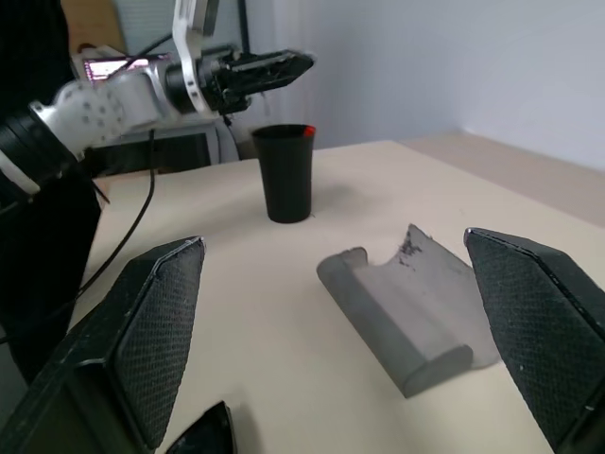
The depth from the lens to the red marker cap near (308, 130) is 0.44 m.
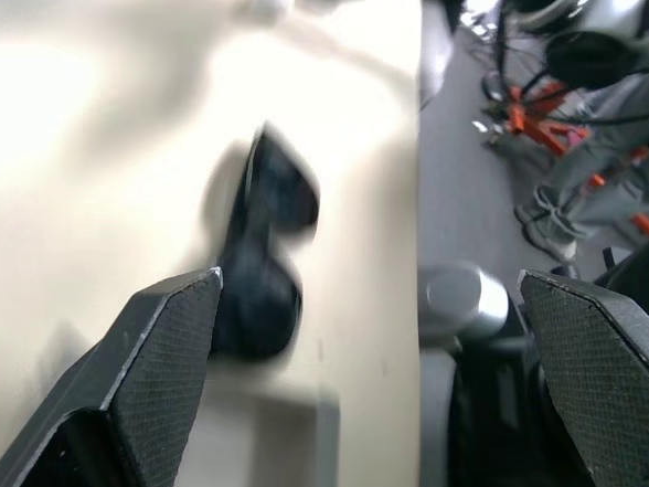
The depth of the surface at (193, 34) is 0.32 m.
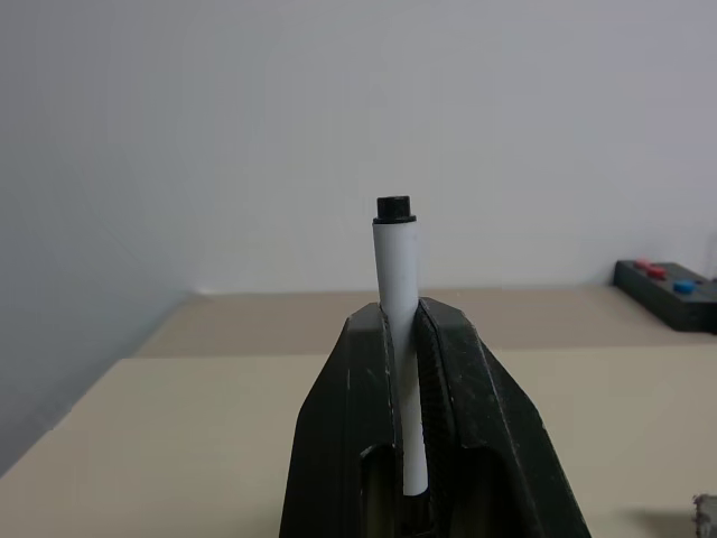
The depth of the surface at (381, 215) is 0.09 m.
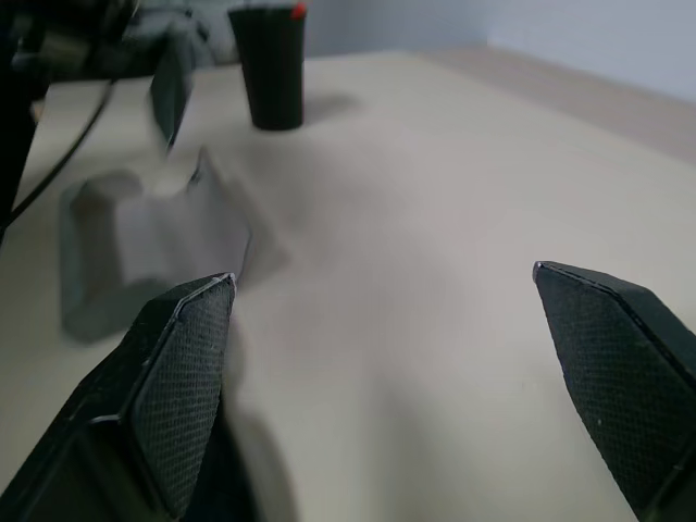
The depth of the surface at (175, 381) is 0.07 m.
